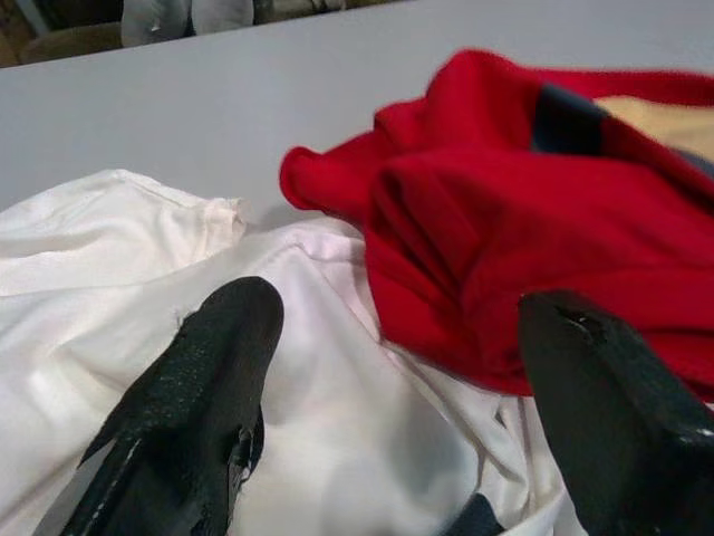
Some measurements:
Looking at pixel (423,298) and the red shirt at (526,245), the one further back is pixel (423,298).
